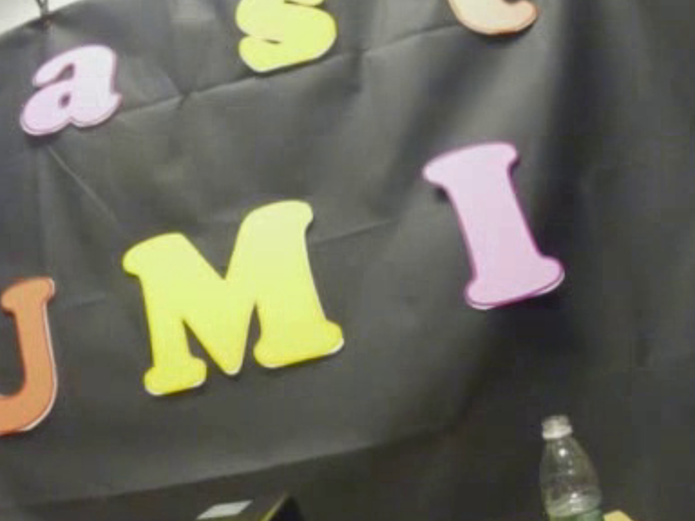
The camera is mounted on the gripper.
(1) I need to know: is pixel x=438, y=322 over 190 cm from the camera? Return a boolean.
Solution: false
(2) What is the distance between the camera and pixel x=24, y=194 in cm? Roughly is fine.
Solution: approximately 106 cm
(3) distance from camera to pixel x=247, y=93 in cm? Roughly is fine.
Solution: approximately 106 cm
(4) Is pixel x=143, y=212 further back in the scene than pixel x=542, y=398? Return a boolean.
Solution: true
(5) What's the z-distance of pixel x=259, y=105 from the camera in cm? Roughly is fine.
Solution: approximately 105 cm
